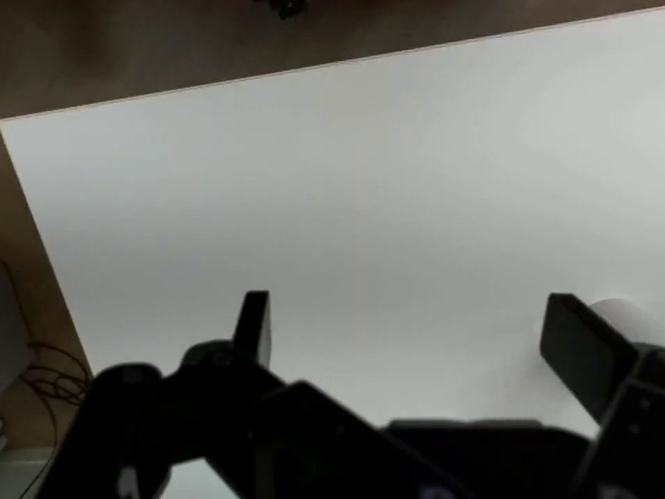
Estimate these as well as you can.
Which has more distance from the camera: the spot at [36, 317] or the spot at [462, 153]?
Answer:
spot at [36, 317]
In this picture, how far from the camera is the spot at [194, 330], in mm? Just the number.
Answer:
574
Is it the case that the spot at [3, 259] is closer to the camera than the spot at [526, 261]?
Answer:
No
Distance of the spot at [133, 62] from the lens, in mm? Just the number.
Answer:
1167
